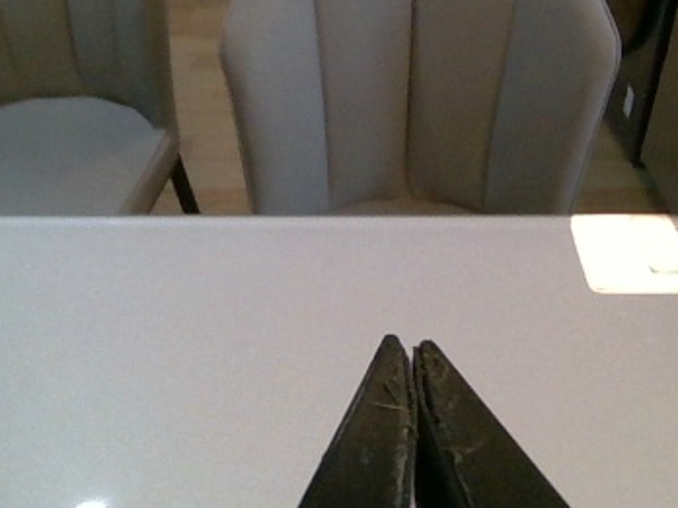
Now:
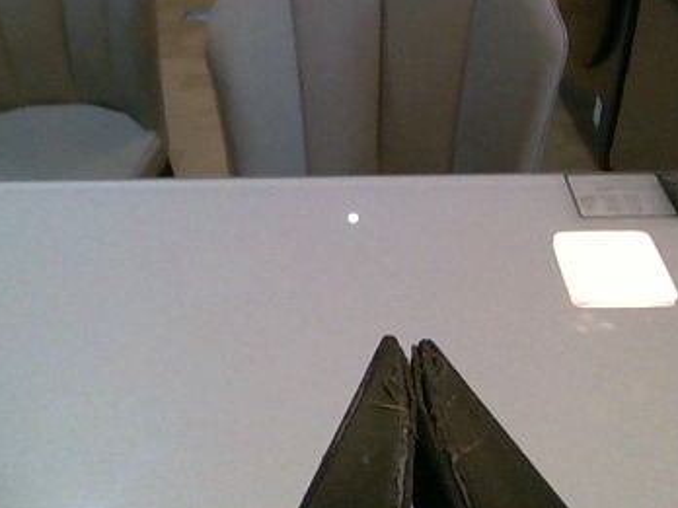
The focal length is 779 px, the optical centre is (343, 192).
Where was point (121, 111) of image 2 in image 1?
[129, 105]
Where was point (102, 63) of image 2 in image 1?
[108, 54]
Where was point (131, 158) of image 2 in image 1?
[140, 159]
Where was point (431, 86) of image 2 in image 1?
[466, 92]
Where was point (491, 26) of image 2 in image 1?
[535, 29]
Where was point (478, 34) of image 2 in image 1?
[519, 37]
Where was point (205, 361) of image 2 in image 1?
[223, 449]
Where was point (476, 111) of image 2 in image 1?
[514, 120]
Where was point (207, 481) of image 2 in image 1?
out of view
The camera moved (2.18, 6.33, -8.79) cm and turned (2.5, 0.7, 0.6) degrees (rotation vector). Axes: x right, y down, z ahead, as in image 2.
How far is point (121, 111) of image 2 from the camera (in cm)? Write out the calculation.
Match in image 1: (129, 105)
Lens distortion: small
Without the rotation = (129, 105) rotated by (-2.5, -0.7, -0.6) degrees = (119, 141)
Shift in y = 141 - 111 = 30 px
Pixels from centre = 141 - 192 = -51 px
Depth = (focal length · move down - pixels from centre · move ahead) / shift = (779 · 6.33 - (-51) · (-8.79)) / 30 = (4931.07 - 448.29) / 30 = 4482.78 / 30 = 149.4 cm
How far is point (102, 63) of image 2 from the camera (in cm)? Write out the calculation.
Match in image 1: (108, 54)
Lens distortion: small
Without the rotation = (108, 54) rotated by (-2.5, -0.7, -0.6) degrees = (98, 91)
Shift in y = 91 - 63 = 28 px
Pixels from centre = 91 - 192 = -101 px
Depth = (focal length · move down - pixels from centre · move ahead) / shift = (779 · 6.33 - (-101) · (-8.79)) / 28 = (4931.07 - 887.79) / 28 = 4043.28 / 28 = 144.4 cm
